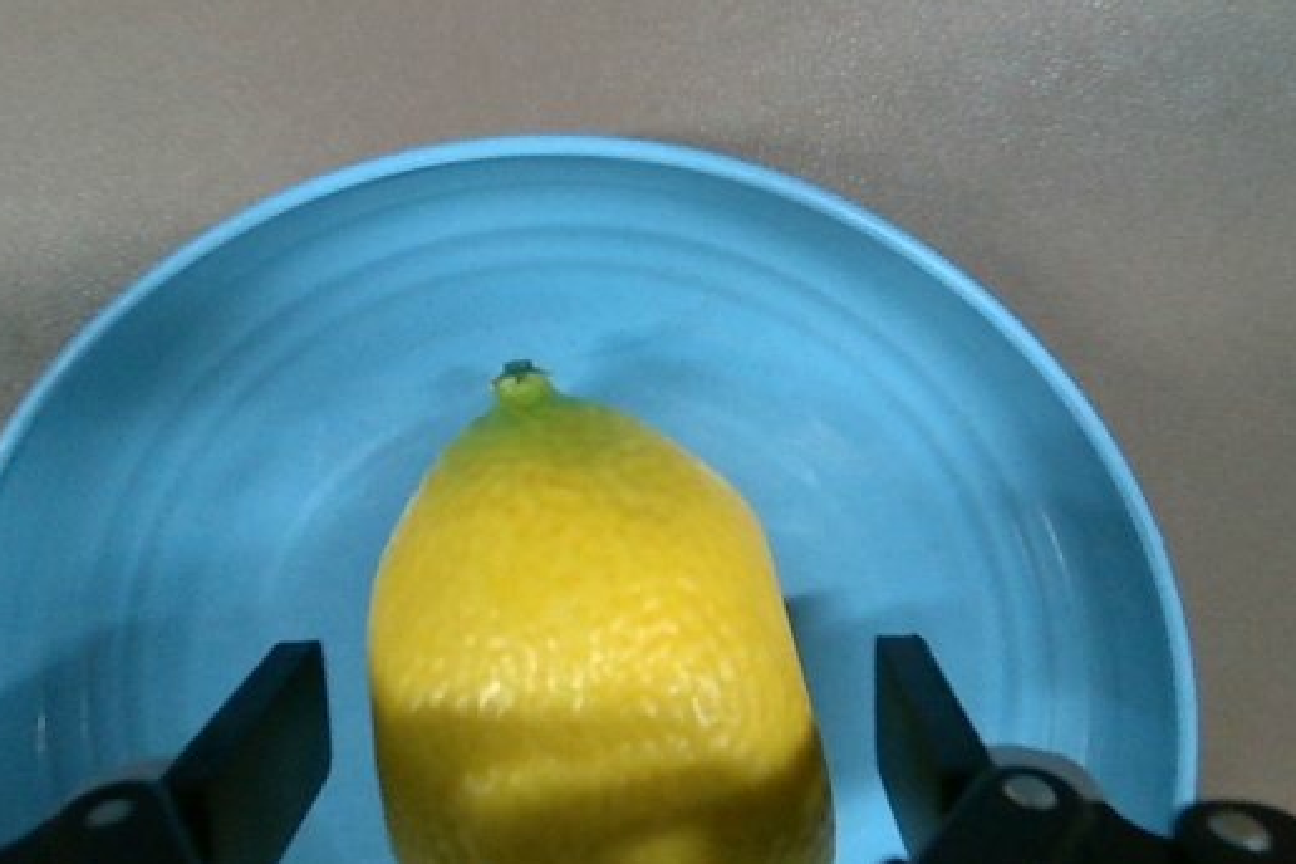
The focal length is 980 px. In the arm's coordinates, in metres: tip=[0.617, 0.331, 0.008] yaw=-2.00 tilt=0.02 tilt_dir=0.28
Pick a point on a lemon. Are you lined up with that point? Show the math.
Lemon: at (601, 664)
Going straight down, the gripper lands at: (605, 637)
Error right in the picture: about 0.004 m
Error up in the picture: about 0.025 m (measured parallel to the ground, though from here the point appears below the landing spot)
Picture right, in the arm's axes = (cos(yaw), sin(yaw)) = (cos(-2.00), sin(-2.00)) = (-0.416, -0.909)
Picture up, in the arm's axes = (-sin(yaw), cos(yaw)) = (0.909, -0.416)
Move = error right * picture right + error up * picture up = 0.004 * (-0.416, -0.909) + 0.025 * (0.909, -0.416) = (0.021, -0.014) m
New position = tip + move = (0.617, 0.331) + (0.021, -0.014) = (0.638, 0.317) m
Length of the move = sqrt(0.021^2 + (-0.014)^2) = 0.025 m
Lined up (within 0.02 m)? 0.025 >= 0.02, so no
